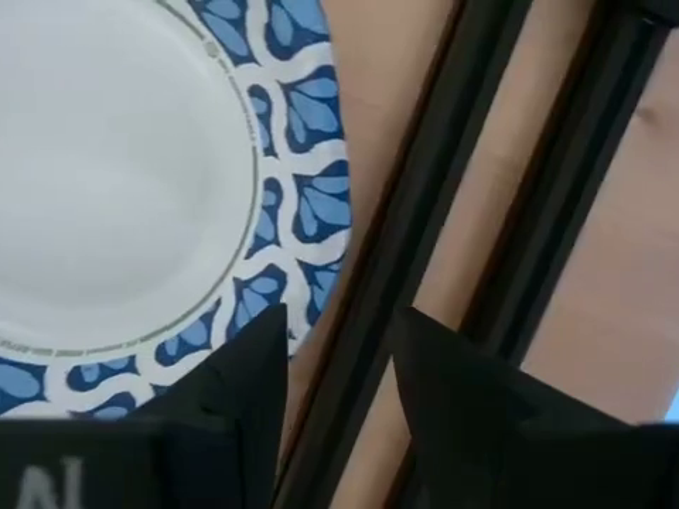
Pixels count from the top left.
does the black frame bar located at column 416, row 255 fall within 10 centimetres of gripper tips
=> Yes
